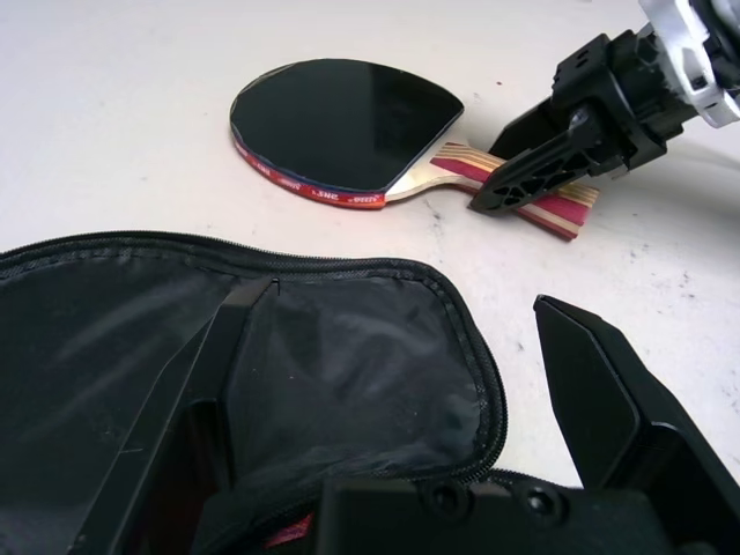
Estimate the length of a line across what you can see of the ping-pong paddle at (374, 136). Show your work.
True size: about 17.8 cm
Edges: (230, 116), (486, 153)
Apparent size = sqrt((486 - 230)^2 + (153 - 116)^2) = 259 px
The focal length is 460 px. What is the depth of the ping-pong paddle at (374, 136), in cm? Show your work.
Distance = focal length * true size / apparent size = 460 * 17.8 / 259 = 31.6 cm
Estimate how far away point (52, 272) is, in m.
0.226
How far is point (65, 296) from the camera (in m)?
0.218
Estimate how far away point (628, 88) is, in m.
0.232
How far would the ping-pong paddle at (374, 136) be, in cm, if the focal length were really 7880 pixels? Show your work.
Distance = focal length * true size / apparent size = 7880 * 17.8 / 259 = 541.6 cm
